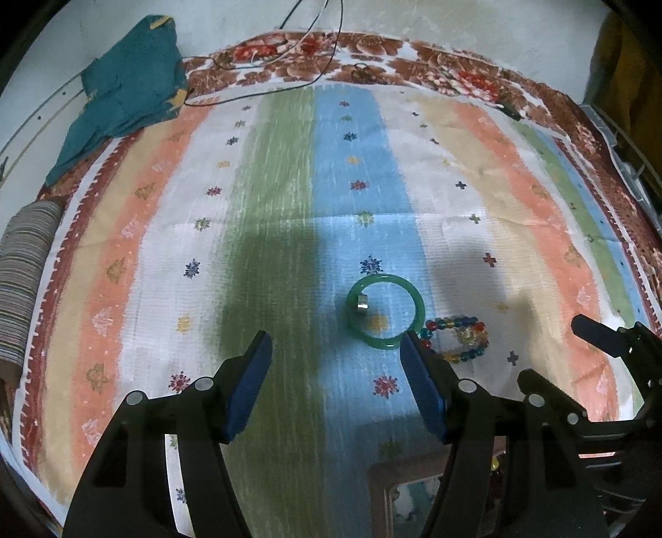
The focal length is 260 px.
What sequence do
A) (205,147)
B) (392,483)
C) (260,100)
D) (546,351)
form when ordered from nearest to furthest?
(392,483) → (546,351) → (205,147) → (260,100)

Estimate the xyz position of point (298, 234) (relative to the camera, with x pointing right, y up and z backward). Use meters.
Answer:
(-0.040, 0.041, -0.266)

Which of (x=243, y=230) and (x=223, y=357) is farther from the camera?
(x=243, y=230)

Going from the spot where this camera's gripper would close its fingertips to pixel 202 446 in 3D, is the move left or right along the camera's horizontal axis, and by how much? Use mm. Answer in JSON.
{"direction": "left", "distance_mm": 32}

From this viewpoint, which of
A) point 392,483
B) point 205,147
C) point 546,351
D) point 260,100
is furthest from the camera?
point 260,100

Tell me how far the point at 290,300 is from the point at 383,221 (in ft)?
0.437

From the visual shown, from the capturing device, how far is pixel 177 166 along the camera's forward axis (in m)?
0.317

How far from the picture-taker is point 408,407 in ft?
0.620

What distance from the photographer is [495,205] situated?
0.297 meters

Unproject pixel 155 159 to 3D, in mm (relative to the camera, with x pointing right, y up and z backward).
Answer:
(-314, 198, -330)

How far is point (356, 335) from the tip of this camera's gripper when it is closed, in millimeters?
92

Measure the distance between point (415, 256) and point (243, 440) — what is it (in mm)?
239

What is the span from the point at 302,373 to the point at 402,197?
229 mm

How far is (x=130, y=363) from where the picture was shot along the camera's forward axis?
0.603 feet

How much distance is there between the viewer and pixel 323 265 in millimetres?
250

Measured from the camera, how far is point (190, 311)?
0.707 feet

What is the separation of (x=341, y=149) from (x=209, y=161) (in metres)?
0.198

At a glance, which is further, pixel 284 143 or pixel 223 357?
pixel 284 143

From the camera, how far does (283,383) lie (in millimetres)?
192

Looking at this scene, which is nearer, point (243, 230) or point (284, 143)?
point (243, 230)

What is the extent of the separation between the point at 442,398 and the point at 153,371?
0.244 meters

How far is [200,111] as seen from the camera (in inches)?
15.90

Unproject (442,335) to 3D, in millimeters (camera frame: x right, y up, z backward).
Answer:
(101, -59, -219)

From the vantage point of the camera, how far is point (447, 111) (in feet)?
1.416

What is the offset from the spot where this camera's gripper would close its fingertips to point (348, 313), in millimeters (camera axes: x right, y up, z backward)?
(12, -2, -97)

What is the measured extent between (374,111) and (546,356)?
0.469m

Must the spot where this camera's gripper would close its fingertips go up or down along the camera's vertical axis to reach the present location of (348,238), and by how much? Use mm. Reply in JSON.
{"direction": "up", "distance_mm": 71}
